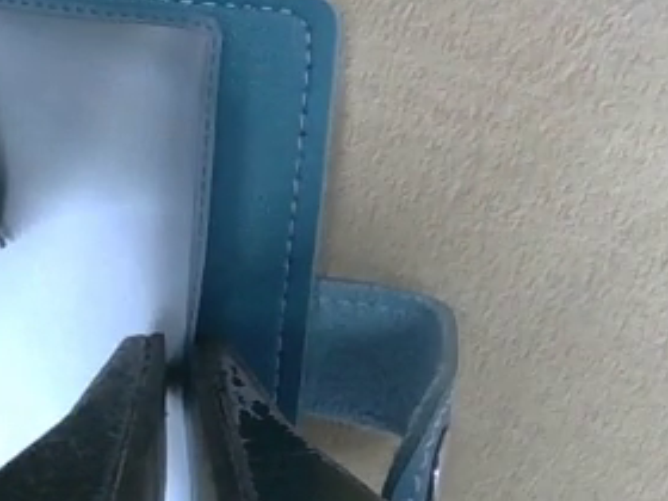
The z-distance from the camera to the surface at (89, 454) is 9.5 centimetres.
From the viewpoint of this photo, the surface at (366, 480) is 15.8 centimetres away.
The distance from the camera to the surface at (597, 56) comes out to 13.3 centimetres.
For the surface at (8, 483) versus the surface at (633, 292), the deeper object is the surface at (633, 292).
The photo places the surface at (118, 373) at a depth of 12.3 centimetres.
Seen from the camera, the surface at (215, 146) lies at a depth of 14.1 centimetres.
